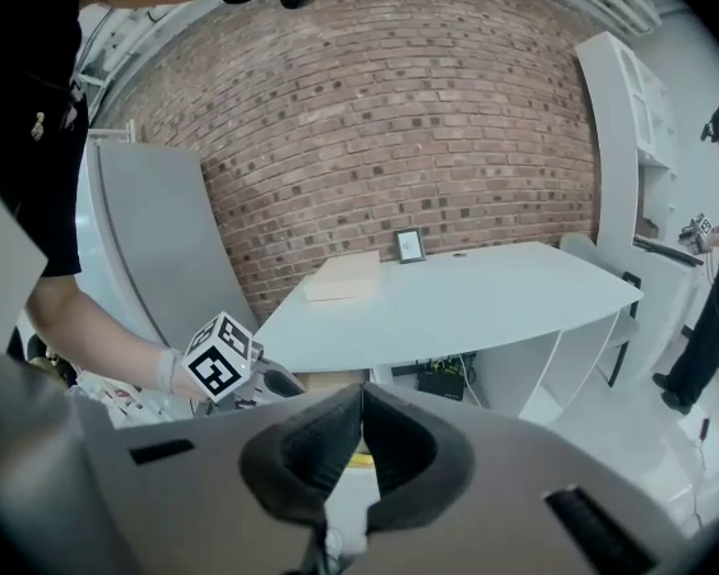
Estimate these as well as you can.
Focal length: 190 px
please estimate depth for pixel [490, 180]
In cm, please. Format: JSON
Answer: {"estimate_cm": 69.1}
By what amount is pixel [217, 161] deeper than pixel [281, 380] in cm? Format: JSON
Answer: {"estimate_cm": 42.5}
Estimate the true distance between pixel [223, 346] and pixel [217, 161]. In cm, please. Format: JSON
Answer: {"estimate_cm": 100.7}
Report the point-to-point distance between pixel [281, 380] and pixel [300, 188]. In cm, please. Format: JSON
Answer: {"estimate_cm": 76.7}
